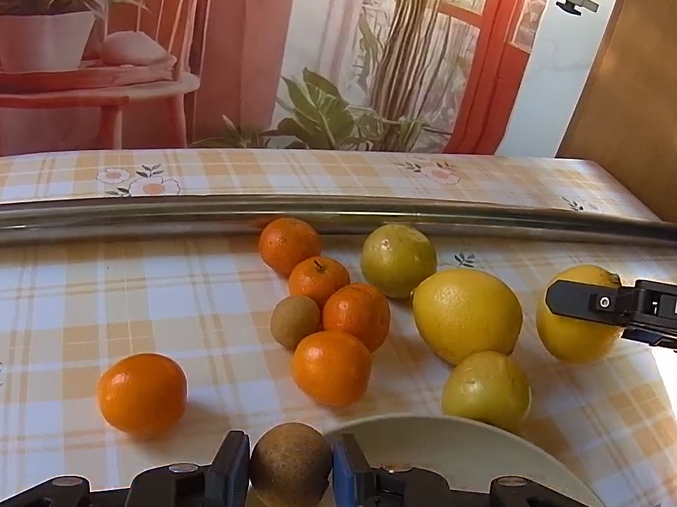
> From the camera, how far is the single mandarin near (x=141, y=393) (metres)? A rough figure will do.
0.21 m
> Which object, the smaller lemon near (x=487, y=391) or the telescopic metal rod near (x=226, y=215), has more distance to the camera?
the telescopic metal rod
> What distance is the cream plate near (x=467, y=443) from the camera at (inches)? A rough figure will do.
9 in
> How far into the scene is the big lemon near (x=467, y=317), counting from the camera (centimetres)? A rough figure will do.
26 cm
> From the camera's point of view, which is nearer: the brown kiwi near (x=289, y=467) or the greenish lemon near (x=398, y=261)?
the brown kiwi
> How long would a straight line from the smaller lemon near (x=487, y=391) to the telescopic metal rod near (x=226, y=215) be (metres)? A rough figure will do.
0.19 m
